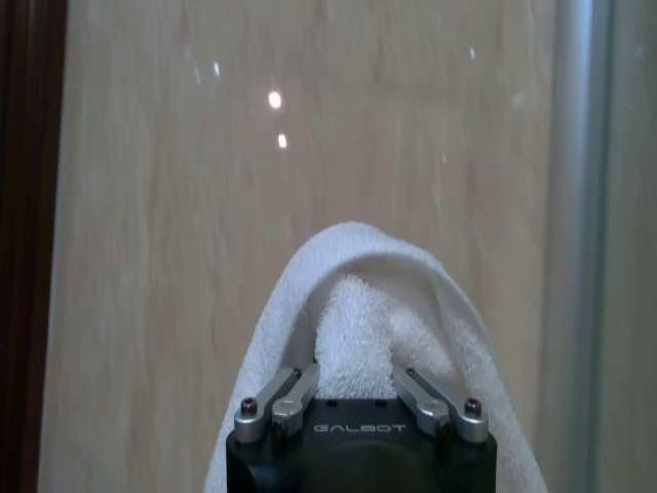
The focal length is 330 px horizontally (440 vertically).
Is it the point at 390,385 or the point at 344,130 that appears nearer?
the point at 390,385

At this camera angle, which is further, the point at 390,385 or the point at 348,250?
the point at 348,250

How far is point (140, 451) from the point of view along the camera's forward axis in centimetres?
31.1

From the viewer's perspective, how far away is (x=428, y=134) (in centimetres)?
34.8

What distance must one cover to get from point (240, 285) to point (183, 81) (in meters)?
0.157

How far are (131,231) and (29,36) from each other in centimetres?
15.1

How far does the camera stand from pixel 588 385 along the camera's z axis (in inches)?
12.70

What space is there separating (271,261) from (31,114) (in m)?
0.227

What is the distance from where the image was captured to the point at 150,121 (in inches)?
12.41

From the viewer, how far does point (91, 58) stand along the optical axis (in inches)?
12.18

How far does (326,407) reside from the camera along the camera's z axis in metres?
0.138

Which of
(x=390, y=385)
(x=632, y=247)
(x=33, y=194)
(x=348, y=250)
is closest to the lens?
(x=390, y=385)

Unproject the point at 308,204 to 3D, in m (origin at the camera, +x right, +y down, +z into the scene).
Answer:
(-0.025, -0.036, 0.332)

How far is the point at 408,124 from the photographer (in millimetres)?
346

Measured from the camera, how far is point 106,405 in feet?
1.012

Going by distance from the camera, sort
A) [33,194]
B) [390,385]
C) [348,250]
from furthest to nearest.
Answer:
[33,194] > [348,250] > [390,385]

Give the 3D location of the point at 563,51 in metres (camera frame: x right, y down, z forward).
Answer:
(0.251, -0.165, 0.363)

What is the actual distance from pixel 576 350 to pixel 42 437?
1.671 ft

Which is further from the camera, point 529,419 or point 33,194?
point 529,419

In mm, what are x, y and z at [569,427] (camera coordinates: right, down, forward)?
(233, 130, 329)

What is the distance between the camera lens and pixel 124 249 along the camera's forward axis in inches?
12.27

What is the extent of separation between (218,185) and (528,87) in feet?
1.104

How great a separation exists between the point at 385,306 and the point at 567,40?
0.350 metres
